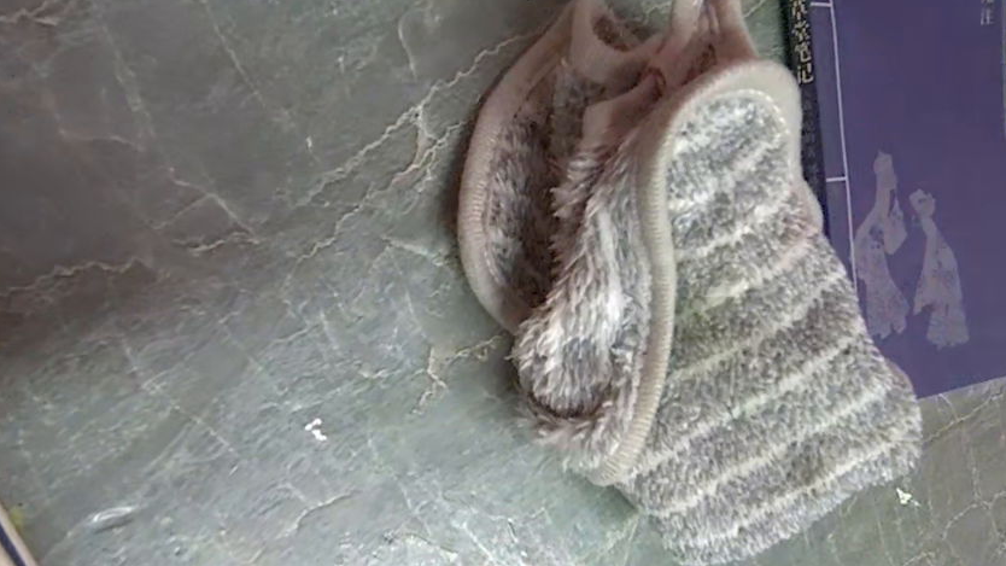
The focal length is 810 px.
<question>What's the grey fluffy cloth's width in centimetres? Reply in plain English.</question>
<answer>The real width of the grey fluffy cloth is roughly 7.3 cm.</answer>
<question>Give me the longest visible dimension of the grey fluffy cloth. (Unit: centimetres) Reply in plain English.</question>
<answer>The longest side of the grey fluffy cloth is approximately 13.3 cm.</answer>
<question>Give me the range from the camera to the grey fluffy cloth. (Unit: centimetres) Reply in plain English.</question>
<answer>The image puts the grey fluffy cloth at a depth of 18.6 cm.</answer>
